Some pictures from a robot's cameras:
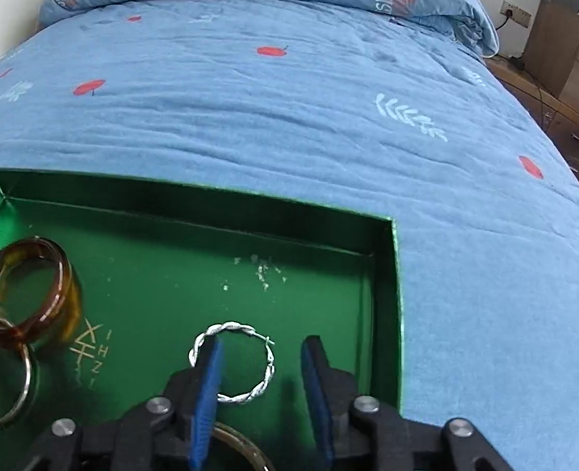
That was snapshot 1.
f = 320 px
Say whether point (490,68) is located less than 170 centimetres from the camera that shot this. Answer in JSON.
{"result": true}

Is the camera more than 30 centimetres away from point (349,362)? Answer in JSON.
{"result": false}

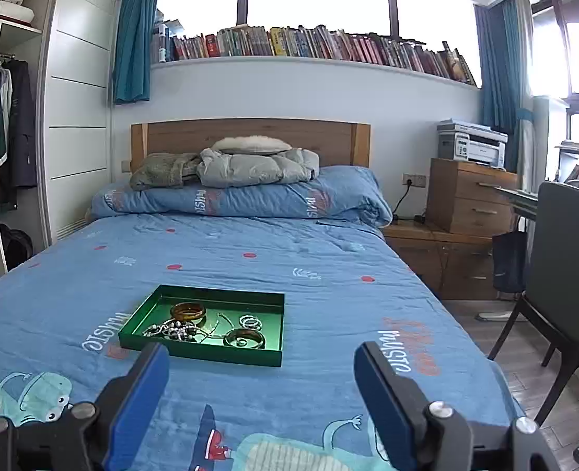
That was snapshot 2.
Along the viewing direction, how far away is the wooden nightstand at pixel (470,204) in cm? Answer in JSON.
{"result_cm": 167.4}

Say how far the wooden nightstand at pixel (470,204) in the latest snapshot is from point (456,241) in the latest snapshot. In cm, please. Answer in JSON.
{"result_cm": 23.2}

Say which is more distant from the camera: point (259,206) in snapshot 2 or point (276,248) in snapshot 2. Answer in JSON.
{"result": "point (259,206) in snapshot 2"}

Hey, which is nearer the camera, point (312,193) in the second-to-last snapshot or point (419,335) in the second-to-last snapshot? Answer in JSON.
{"result": "point (419,335) in the second-to-last snapshot"}

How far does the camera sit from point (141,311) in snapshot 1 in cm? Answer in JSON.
{"result_cm": 15.1}

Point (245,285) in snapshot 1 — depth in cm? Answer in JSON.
{"result_cm": 16.8}

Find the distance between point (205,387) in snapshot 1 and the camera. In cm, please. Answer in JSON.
{"result_cm": 8.7}

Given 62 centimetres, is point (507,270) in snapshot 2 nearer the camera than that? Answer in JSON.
{"result": false}

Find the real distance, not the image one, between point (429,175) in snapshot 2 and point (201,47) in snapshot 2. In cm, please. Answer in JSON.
{"result_cm": 175.3}

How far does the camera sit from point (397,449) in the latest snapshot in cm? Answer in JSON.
{"result_cm": 6.9}

